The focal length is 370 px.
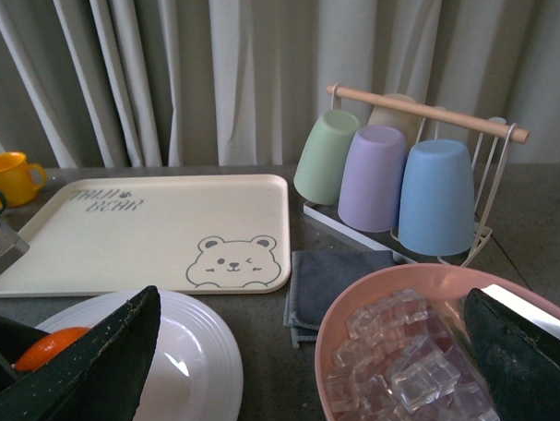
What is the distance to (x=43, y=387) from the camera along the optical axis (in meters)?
0.063

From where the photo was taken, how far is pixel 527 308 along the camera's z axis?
0.274 metres

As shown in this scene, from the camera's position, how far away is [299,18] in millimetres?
571

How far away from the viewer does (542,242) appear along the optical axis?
0.486 metres

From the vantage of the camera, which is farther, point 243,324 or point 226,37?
point 226,37

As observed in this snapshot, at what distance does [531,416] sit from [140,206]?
573 mm

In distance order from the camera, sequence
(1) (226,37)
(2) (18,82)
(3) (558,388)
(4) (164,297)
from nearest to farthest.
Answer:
1. (3) (558,388)
2. (4) (164,297)
3. (1) (226,37)
4. (2) (18,82)

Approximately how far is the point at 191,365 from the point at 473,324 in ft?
0.948

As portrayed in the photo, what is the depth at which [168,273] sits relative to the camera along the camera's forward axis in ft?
1.466

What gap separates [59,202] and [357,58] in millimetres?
523

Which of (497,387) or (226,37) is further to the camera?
(226,37)

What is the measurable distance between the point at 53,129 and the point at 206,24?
0.335 metres

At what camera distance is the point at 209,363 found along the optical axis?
317 mm

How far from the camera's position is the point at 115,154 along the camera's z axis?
68.7 cm

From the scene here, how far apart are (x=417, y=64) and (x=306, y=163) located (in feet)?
0.867

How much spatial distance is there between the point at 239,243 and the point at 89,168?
391 mm

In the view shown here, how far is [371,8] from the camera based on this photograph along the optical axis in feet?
1.688

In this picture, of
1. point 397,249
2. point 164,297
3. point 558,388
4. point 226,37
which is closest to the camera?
point 558,388

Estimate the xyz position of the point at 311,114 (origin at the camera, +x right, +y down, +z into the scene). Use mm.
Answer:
(56, -172, 658)

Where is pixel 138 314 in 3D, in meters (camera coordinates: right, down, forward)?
(-0.033, 0.024, 0.085)

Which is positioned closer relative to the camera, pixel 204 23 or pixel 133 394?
pixel 133 394

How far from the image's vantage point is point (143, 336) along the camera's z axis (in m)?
0.088

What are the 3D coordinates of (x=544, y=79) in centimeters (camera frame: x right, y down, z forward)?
(44.1, -21.8, 60.6)
